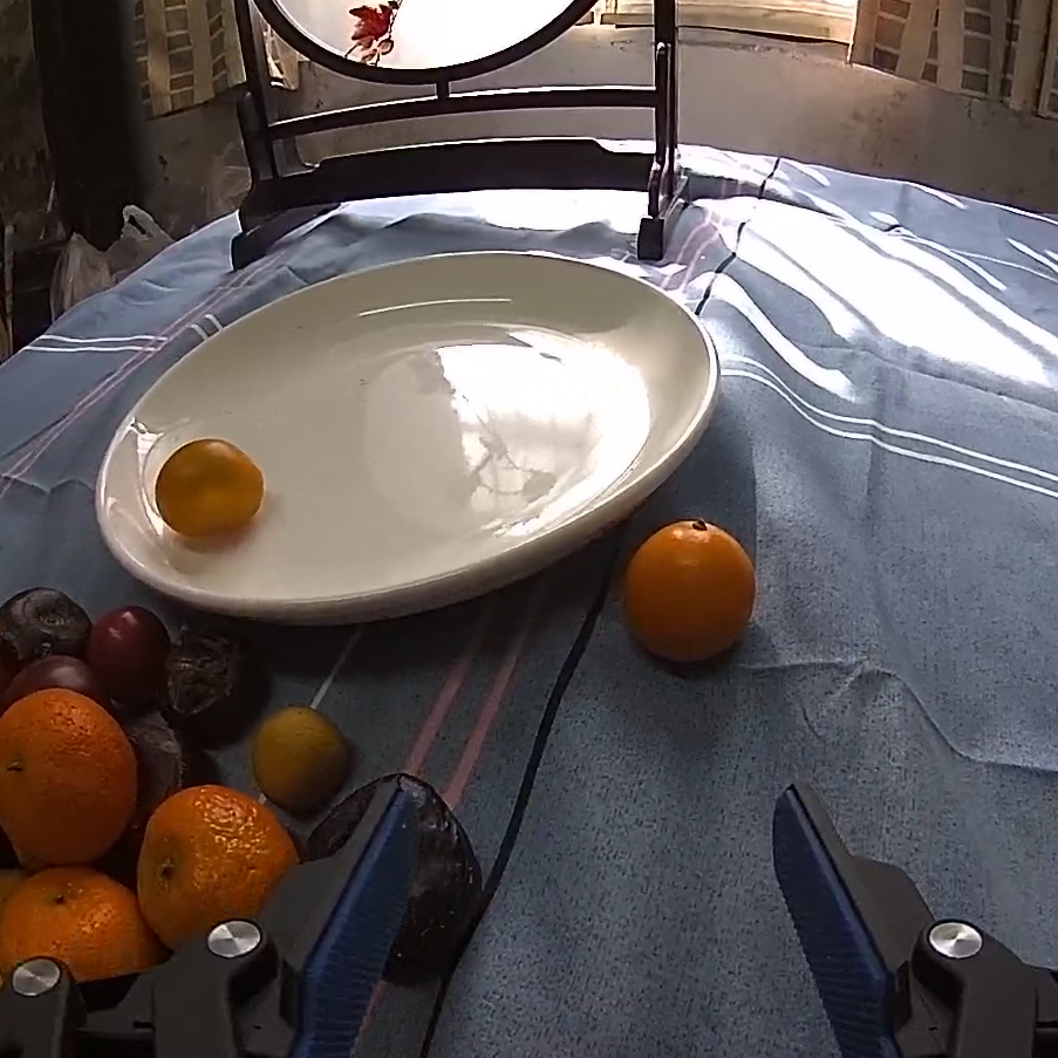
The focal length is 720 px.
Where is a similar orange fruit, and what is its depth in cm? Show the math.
Pixel: (688, 575)
Opposite edges: (689, 520), (689, 663)
Apparent span = 663 - 520 = 143 px
True span ~ 3.9 cm
Depth = focal length * true span / apparent span = 720 * 3.9 / 143 = 19.6 cm
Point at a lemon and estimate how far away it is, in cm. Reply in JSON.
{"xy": [298, 756], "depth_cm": 16.9}
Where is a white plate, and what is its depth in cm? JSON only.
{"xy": [441, 422], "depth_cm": 29.0}
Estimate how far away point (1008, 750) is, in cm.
18.1
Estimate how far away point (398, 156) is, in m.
0.477
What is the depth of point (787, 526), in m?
0.222
